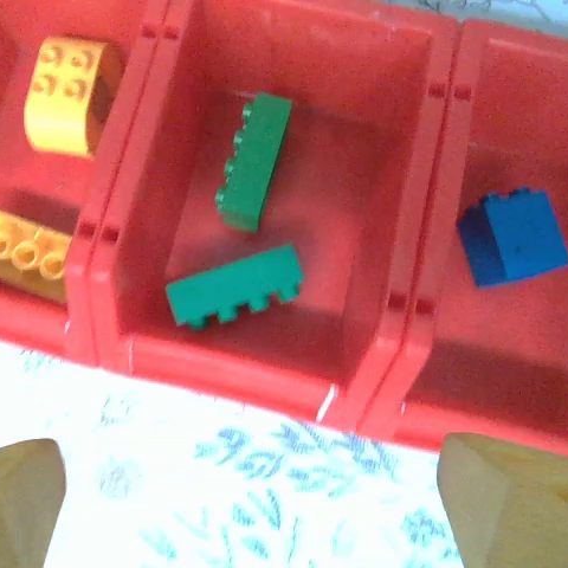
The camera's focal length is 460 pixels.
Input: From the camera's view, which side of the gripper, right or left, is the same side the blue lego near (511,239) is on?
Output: right
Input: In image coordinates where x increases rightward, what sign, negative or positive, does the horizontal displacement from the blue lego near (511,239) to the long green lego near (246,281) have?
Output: negative
